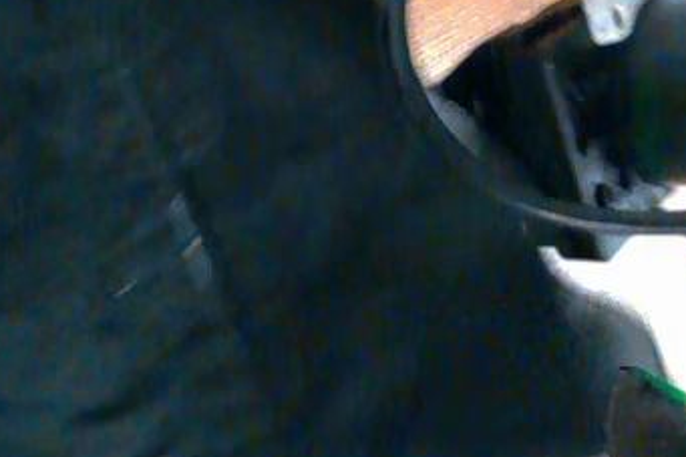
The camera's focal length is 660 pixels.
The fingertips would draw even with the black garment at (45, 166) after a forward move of 5.5 in.
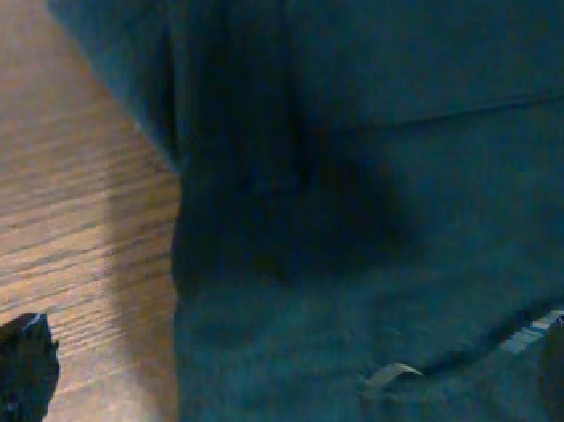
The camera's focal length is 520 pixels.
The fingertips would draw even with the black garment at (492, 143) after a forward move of 3.4 in.
